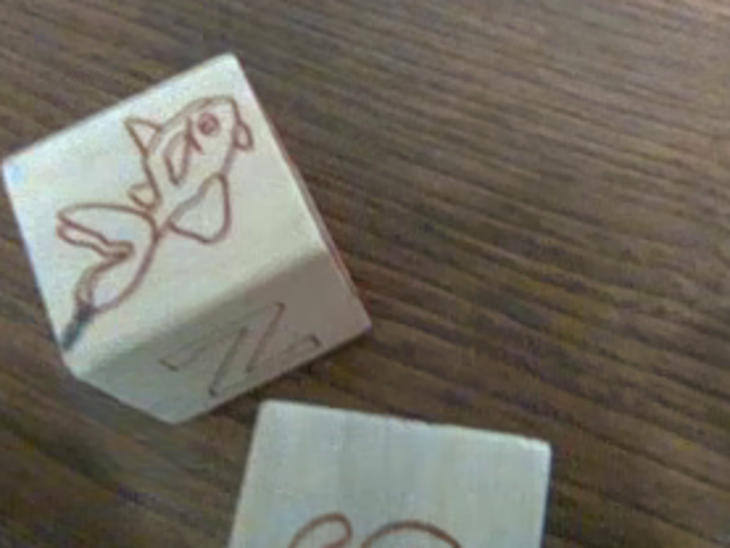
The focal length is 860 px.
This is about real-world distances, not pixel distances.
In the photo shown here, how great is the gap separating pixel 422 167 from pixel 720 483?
0.062 m

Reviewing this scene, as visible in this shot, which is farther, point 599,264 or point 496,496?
point 599,264

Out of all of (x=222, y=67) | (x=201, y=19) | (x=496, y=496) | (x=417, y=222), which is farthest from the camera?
(x=201, y=19)

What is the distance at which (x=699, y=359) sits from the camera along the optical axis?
113mm

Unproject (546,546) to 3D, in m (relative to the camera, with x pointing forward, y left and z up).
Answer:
(0.108, -0.024, -0.035)

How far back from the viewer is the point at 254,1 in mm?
147

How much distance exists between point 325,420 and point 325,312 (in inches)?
0.93

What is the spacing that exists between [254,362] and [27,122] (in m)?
0.064

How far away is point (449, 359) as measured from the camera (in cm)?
11.9

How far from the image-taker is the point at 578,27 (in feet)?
0.441

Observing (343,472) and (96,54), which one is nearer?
(343,472)

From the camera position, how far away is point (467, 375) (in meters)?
0.117

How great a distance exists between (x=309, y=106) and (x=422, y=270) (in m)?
0.034

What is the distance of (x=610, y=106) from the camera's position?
0.128 m

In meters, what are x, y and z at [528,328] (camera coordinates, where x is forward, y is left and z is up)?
(0.118, -0.023, -0.008)

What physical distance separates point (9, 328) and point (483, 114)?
0.078 m

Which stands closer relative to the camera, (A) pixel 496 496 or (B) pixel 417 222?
(A) pixel 496 496

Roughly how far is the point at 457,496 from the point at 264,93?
0.266 feet

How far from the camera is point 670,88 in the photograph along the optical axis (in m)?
0.128

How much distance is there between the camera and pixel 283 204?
9.6 centimetres

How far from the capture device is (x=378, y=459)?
84 mm

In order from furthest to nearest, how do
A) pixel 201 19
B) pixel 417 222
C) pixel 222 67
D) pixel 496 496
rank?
pixel 201 19 → pixel 417 222 → pixel 222 67 → pixel 496 496

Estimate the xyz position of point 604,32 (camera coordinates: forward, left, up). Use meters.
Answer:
(0.133, -0.038, 0.038)
